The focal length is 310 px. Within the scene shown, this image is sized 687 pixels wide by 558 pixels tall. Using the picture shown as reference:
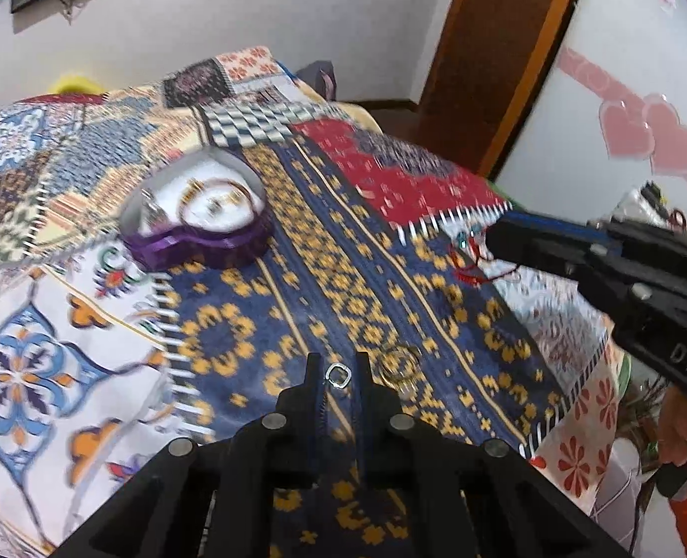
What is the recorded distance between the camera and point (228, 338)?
15.0 cm

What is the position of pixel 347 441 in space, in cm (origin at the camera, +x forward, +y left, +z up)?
(12.4, -0.2, -7.3)

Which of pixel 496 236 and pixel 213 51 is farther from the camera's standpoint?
pixel 213 51

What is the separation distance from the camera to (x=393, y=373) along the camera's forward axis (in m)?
0.15

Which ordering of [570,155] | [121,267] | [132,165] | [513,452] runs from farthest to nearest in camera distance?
1. [570,155]
2. [132,165]
3. [121,267]
4. [513,452]

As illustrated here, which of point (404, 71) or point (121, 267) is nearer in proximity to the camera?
point (121, 267)

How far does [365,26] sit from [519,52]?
0.85 meters

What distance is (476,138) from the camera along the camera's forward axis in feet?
5.29

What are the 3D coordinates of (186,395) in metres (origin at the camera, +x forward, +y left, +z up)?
(0.126, 0.075, -0.056)

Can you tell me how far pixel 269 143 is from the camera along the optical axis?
0.27 m

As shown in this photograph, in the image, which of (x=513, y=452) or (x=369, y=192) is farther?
(x=369, y=192)

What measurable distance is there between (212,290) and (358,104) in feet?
6.38

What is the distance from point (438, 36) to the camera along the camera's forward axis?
144.8 centimetres

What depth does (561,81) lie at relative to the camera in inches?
26.49

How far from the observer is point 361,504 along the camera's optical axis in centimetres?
10.3

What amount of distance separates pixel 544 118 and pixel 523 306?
1.03m

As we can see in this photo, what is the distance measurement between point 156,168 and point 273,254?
142 millimetres

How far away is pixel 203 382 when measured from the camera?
132 mm

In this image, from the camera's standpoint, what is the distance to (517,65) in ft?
3.79

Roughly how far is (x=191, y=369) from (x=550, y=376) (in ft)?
0.68

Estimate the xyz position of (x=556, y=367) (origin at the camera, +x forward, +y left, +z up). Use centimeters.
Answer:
(15.5, -13.6, -5.6)

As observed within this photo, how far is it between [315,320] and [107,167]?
0.23m

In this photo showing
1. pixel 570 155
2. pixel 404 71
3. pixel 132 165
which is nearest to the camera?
pixel 132 165
